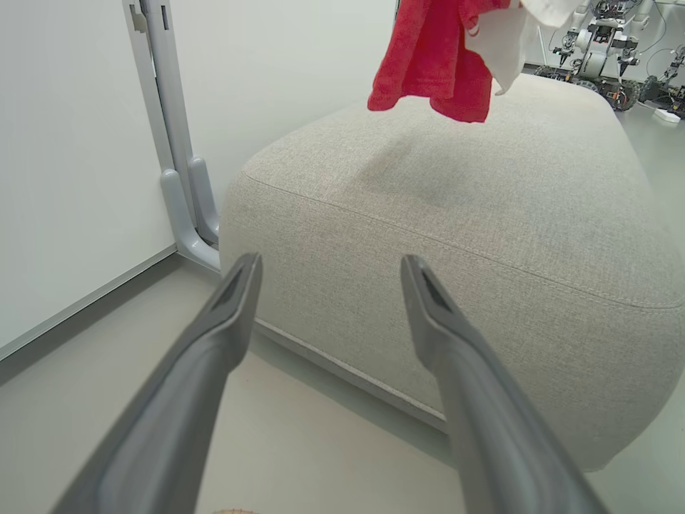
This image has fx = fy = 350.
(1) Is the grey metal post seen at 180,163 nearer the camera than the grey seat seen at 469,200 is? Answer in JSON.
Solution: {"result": false}
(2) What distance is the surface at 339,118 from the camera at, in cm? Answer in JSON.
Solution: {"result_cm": 56.7}
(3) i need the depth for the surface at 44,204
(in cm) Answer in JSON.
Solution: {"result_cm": 47.4}
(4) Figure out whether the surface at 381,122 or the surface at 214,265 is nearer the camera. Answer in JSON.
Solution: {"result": "surface at 381,122"}
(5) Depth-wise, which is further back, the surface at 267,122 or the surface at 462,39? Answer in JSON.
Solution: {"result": "surface at 267,122"}
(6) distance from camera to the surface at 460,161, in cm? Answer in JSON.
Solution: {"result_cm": 43.4}
